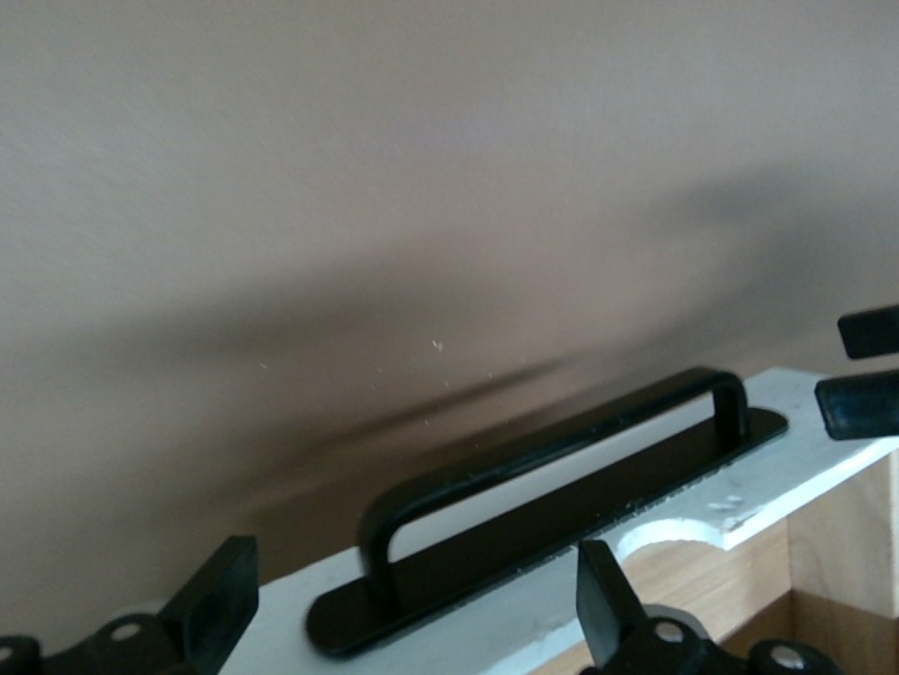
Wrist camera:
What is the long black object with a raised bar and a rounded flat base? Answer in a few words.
A black pull handle
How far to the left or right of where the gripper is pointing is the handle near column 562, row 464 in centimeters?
6 cm to the right
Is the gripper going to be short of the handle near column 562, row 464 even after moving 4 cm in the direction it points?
yep
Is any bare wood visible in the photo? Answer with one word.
Yes
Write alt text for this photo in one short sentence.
A black handle is mounted on a white panel edge above light wood, with black gripper fingers nearby.
